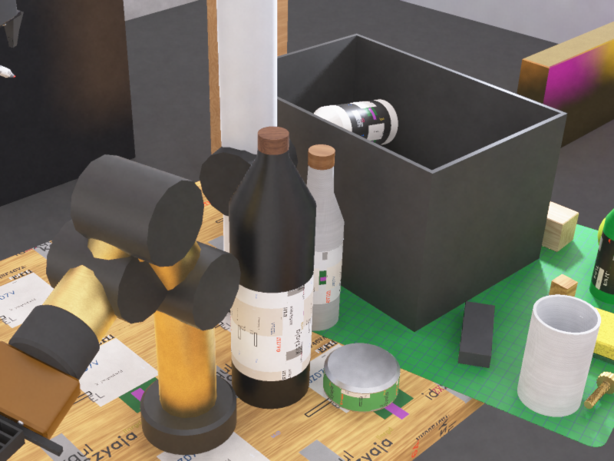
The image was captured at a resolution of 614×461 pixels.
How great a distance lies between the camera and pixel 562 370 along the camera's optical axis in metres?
0.96

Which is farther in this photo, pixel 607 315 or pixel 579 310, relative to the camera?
pixel 607 315

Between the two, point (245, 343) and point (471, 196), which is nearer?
point (245, 343)

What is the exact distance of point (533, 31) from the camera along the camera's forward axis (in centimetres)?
491.7

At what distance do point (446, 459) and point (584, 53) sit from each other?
1.98 meters

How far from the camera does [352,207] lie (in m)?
1.12

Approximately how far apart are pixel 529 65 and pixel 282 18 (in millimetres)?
995

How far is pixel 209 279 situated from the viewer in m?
0.83

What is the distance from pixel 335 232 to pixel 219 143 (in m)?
2.20

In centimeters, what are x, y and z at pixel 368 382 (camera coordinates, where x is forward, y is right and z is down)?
(97.9, 6.6, 16.4)

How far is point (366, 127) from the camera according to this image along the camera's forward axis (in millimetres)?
1270

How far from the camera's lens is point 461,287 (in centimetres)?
114.8

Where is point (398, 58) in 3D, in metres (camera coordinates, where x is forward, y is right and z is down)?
(1.330, 0.135, -0.252)

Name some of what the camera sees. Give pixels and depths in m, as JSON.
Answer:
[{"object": "mug", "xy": [558, 355], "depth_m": 0.949}, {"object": "block", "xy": [477, 334], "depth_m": 1.081}]

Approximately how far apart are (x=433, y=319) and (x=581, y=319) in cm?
20.1

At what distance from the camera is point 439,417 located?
0.98 m

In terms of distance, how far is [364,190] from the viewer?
3.589 feet

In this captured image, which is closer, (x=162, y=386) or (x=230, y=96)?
(x=162, y=386)
